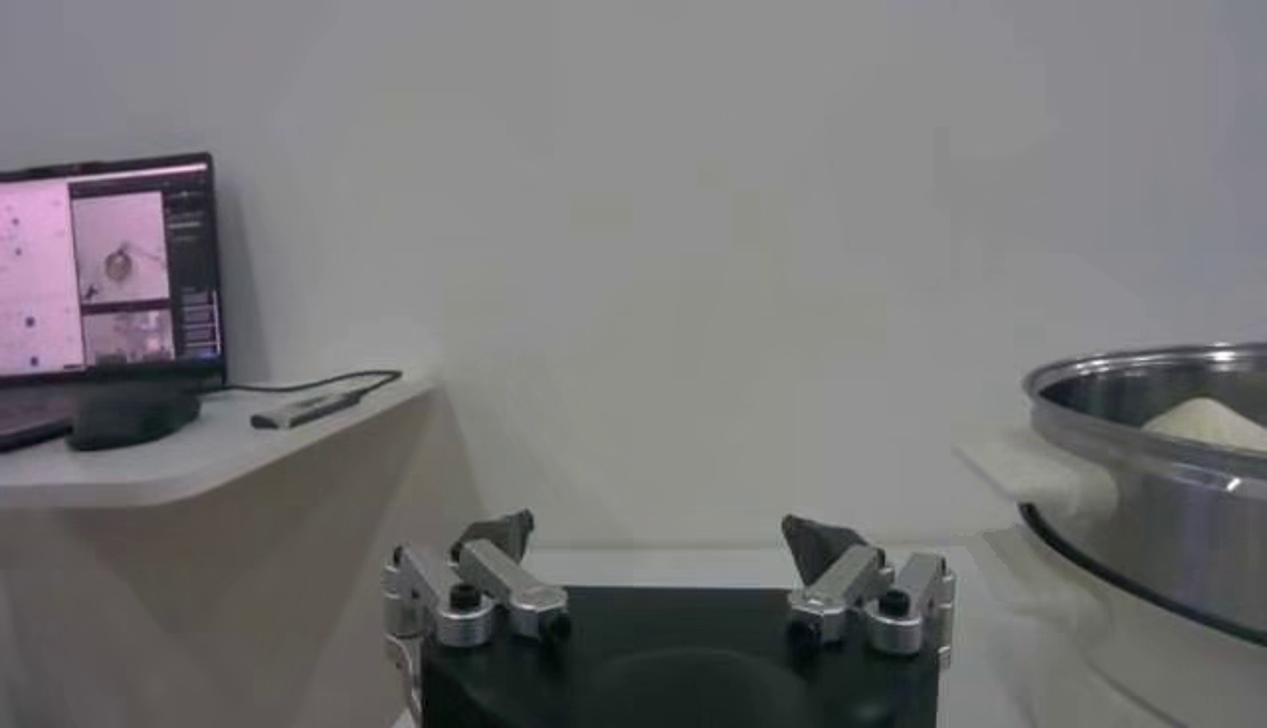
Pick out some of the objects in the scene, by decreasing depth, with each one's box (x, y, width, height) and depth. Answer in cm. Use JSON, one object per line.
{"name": "black laptop", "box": [0, 154, 226, 297], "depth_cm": 71.9}
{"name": "black computer mouse", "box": [67, 384, 133, 67], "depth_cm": 48.3}
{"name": "white electric cooker", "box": [960, 344, 307, 384], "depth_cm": 29.2}
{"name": "silver metal pot", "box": [1022, 344, 245, 301], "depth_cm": 26.8}

